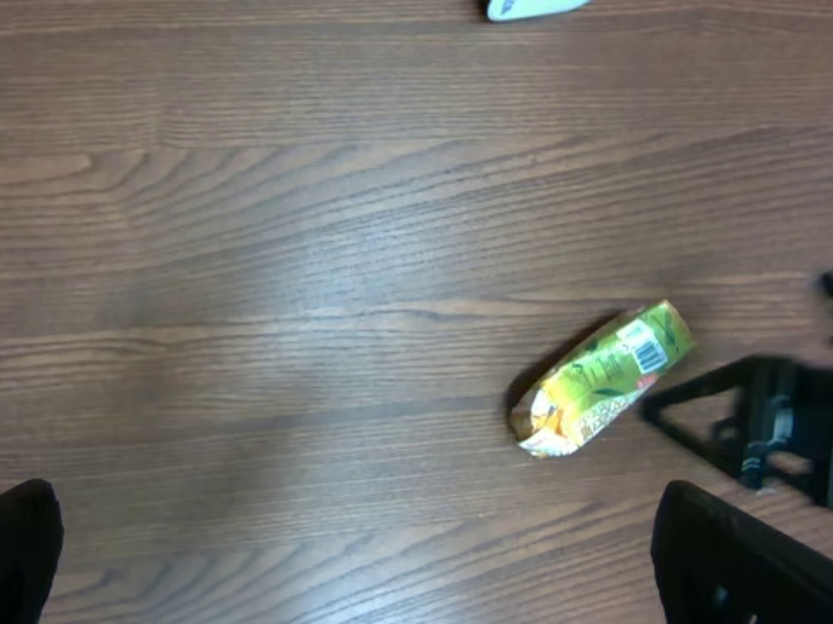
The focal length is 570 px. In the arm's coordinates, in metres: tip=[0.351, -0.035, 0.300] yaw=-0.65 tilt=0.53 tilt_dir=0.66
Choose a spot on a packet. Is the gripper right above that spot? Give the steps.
Packet: pixel (606, 373)
Going straight down, the gripper lands at: (281, 384)
Gap right in the image ≈ 0.223 m
Gap up in the image ≈ 0.010 m
Image right, in the arm's axes = (cos(yaw), sin(yaw)) = (cos(-0.65), sin(-0.65)) = (0.796, -0.605)
Image up, in the arm's axes = (-sin(yaw), cos(yaw)) = (0.605, 0.796)
Move = gap right · image right + gap up · image up = 0.223 · (0.796, -0.605) + 0.010 · (0.605, 0.796) = (0.184, -0.127) m
Goal = tip + move = (0.351, -0.035) + (0.184, -0.127) = (0.535, -0.162) m
Distance to move = √(0.184² + (-0.127)²) = 0.224 m
Lined up (within 0.02 m)? 0.224 ≥ 0.02, so no
